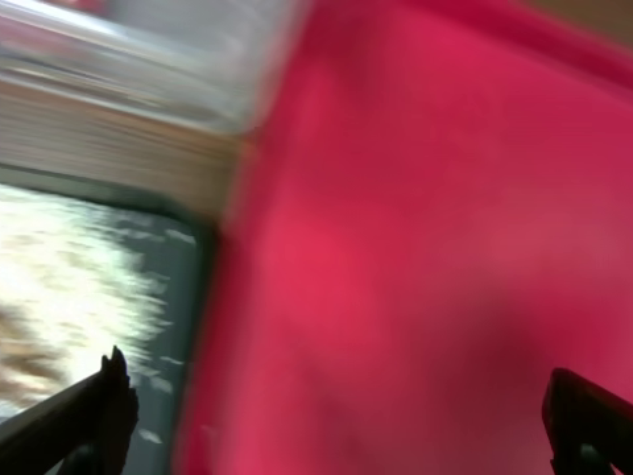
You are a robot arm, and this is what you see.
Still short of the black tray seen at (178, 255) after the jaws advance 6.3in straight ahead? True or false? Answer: false
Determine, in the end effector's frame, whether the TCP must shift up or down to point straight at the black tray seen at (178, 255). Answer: down
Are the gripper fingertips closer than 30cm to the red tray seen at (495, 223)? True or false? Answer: true
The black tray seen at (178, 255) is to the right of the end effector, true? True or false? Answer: false
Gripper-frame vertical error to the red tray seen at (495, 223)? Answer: down 1.1in
